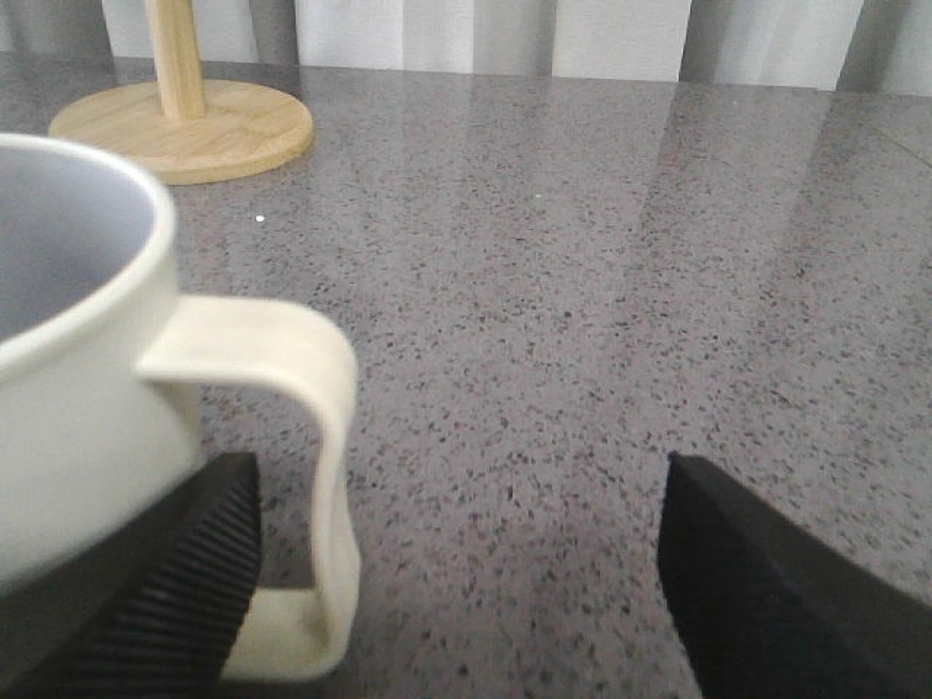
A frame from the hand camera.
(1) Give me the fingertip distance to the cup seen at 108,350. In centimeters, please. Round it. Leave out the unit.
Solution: 6
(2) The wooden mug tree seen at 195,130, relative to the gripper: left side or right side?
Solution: left
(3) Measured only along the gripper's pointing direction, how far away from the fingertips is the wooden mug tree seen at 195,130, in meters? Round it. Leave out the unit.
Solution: 0.28
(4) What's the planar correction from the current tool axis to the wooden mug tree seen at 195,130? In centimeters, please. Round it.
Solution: 14 to the left, 4 up
